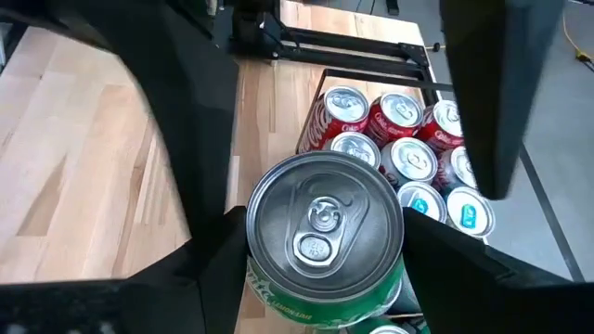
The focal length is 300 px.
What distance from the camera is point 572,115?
2.102 metres

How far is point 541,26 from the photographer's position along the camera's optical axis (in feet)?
0.250

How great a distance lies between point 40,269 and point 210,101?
41.1 centimetres

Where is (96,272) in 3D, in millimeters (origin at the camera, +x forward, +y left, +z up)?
(358, 249, -127)

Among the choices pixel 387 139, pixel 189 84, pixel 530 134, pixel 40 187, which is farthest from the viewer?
pixel 530 134

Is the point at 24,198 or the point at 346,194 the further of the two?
the point at 24,198

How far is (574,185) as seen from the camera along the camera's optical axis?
1.801 m

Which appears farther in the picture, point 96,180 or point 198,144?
point 96,180

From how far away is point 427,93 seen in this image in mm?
612

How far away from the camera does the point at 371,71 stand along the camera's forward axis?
617 millimetres

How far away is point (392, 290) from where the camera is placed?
103 mm

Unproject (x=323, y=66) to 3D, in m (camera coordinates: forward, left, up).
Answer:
(0.604, -0.042, 0.202)

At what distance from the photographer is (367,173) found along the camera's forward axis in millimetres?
112

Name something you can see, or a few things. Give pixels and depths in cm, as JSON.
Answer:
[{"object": "green can", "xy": [324, 231], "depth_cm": 10.1}]

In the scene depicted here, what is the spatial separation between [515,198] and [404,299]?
177.6 cm

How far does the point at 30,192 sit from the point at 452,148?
0.532m

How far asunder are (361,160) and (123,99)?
484 millimetres

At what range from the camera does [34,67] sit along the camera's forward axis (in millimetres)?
467
